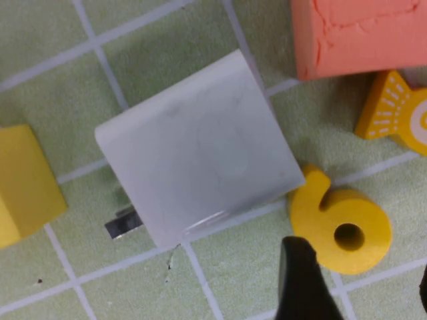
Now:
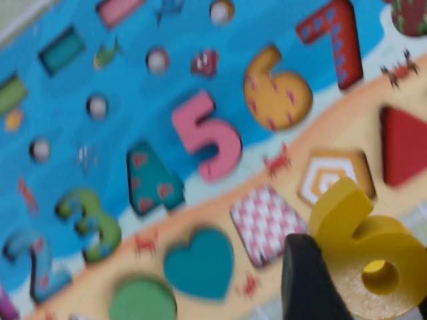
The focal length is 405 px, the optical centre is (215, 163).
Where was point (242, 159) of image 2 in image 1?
out of view
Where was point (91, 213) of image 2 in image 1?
out of view
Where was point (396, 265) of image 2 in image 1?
moved
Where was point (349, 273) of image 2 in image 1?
moved
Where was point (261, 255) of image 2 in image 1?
out of view
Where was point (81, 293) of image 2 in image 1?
out of view
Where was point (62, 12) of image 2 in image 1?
out of view
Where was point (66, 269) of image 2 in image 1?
out of view
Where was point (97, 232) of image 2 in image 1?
out of view
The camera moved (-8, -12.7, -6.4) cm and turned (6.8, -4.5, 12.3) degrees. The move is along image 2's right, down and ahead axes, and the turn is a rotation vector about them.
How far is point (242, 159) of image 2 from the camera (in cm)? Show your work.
Match in image 1: out of view, so can't triangulate
Depth ~ 20.9 cm
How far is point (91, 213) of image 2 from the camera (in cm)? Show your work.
Match in image 1: out of view, so can't triangulate
Depth ~ 22.1 cm
